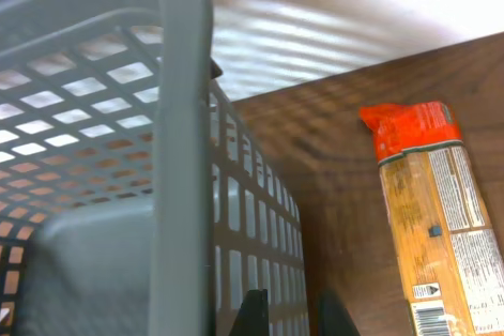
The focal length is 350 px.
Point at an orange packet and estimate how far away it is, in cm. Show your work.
Position in the image: (445, 246)
Opposite edges: (397, 259), (495, 236)
Size in the image = sqrt((495 - 397)**2 + (259 - 236)**2) = 101 px
Real size ~ 8.4 cm
Depth = focal length * real size / size in the image = 350 * 8.4 / 101 = 29.1 cm
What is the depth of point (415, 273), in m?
0.306
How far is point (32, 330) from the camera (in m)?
0.412
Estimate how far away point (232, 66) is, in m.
0.379
